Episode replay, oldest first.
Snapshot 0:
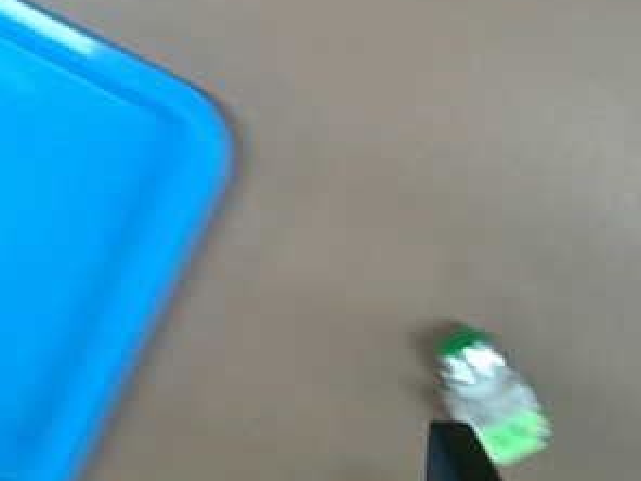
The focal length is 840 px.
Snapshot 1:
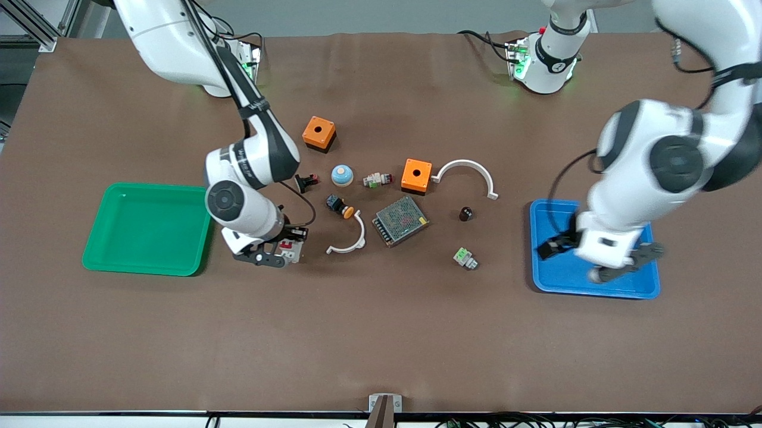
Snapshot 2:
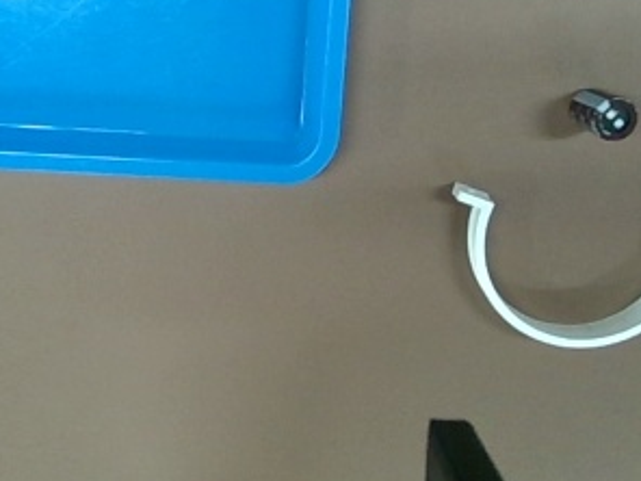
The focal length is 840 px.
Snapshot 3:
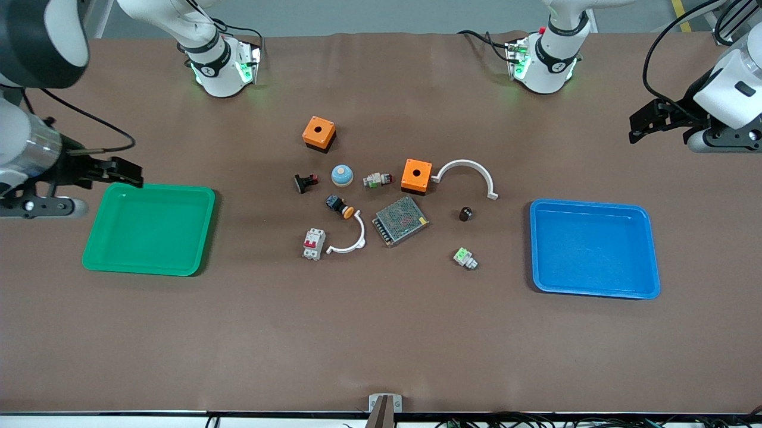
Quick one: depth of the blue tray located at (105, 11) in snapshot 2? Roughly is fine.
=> Approx. 56 centimeters
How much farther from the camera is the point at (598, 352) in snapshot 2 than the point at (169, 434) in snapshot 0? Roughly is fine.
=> 21 centimeters
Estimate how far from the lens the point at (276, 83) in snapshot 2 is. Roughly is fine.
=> Approx. 58 centimeters
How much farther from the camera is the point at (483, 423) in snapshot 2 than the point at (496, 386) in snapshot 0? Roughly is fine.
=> 24 centimeters
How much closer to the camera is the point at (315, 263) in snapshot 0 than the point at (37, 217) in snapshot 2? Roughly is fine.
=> 15 centimeters
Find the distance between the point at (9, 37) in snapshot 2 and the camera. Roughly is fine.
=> Approx. 56 centimeters
